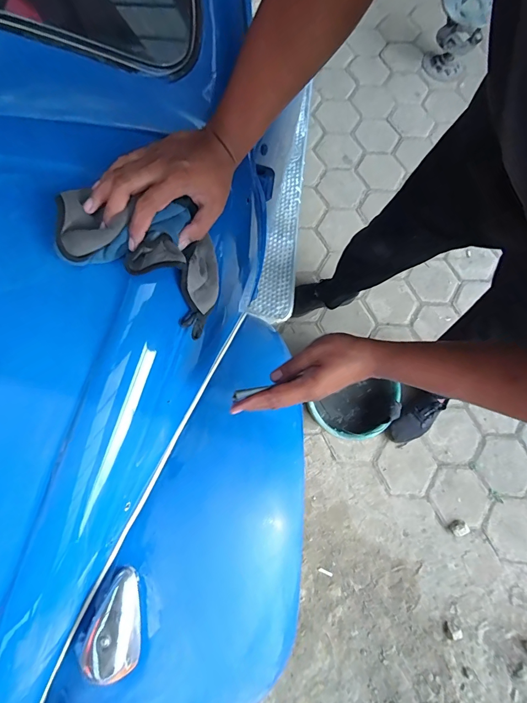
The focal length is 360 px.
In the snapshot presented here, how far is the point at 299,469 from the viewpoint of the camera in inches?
26.91

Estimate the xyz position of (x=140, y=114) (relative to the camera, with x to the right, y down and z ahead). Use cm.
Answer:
(-16.6, -32.1, 49.4)

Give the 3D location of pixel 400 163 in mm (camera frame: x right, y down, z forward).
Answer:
(586, -805, 1557)

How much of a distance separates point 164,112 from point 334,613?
135.9 cm

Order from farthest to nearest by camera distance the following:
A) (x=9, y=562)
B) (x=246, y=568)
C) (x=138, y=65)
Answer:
(x=246, y=568) → (x=138, y=65) → (x=9, y=562)

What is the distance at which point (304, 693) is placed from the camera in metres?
1.08

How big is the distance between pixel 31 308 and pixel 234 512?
0.43 m

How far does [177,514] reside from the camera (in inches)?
22.19

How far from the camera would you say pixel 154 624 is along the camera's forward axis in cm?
52.7

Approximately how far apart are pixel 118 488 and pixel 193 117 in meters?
0.53

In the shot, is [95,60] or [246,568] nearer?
[95,60]

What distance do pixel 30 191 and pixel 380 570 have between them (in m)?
1.38

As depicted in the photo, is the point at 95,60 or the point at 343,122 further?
the point at 343,122

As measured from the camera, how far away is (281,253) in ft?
4.06

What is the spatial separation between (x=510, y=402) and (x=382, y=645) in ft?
3.60

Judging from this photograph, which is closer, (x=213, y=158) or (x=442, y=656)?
(x=213, y=158)

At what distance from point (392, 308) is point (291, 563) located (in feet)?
3.47

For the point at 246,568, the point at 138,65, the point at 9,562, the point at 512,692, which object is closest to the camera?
the point at 9,562

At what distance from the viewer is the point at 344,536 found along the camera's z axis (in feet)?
3.98

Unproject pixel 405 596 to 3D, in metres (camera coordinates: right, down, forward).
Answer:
(0.461, 0.791, 1.178)

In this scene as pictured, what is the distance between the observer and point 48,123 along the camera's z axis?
0.48 m

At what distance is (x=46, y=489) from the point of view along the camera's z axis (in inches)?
17.61

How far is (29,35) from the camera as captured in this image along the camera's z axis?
471 mm
